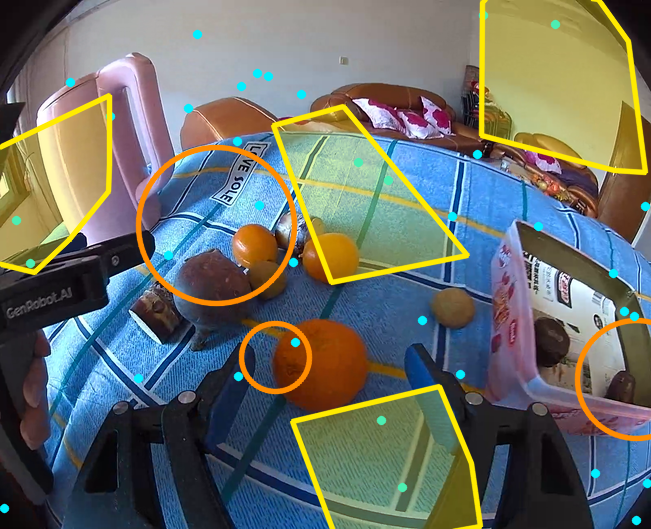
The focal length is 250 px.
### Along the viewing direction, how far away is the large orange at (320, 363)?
10.3 centimeters

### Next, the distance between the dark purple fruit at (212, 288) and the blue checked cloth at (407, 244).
15.7 centimeters

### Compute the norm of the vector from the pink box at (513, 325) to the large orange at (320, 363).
11.2 centimeters

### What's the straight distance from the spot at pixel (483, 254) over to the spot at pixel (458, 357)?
11.5 centimeters

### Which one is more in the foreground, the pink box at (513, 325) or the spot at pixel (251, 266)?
the pink box at (513, 325)

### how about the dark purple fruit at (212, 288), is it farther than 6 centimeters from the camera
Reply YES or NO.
YES

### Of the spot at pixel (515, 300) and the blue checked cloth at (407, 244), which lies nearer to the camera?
the spot at pixel (515, 300)

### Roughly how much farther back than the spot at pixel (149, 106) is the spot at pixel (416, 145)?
9.3 centimeters

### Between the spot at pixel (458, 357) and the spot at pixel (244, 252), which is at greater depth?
the spot at pixel (244, 252)

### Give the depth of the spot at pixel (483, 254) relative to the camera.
20.0 centimeters

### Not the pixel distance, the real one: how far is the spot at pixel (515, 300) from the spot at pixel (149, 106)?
33.0 centimeters

